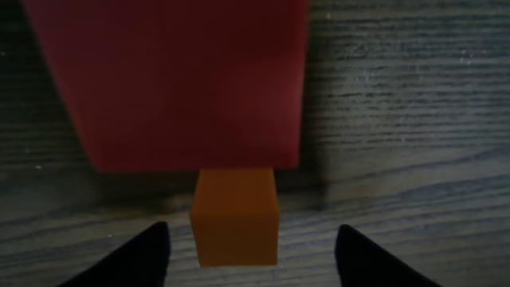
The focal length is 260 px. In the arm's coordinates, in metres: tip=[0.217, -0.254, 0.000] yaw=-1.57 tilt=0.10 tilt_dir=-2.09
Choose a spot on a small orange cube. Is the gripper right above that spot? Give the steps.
Small orange cube: at (235, 209)
Where the gripper would land: (249, 213)
Gap right in the picture: about -0.004 m
Gap up in the picture: about 0.027 m
Picture right, in the arm's axes = (cos(yaw), sin(yaw)) = (cos(-1.57), sin(-1.57)) = (0.001, -1.000)
Picture up, in the arm's axes = (-sin(yaw), cos(yaw)) = (1.000, 0.001)
Move = gap right * picture right + gap up * picture up = -0.004 * (0.001, -1.000) + 0.027 * (1.000, 0.001) = (0.027, 0.004) m
New position = tip + move = (0.217, -0.254) + (0.027, 0.004) = (0.244, -0.250) m
Length of the move = sqrt(0.027^2 + 0.004^2) = 0.027 m
Lined up (within 0.02 m)? 0.027 >= 0.02, so no
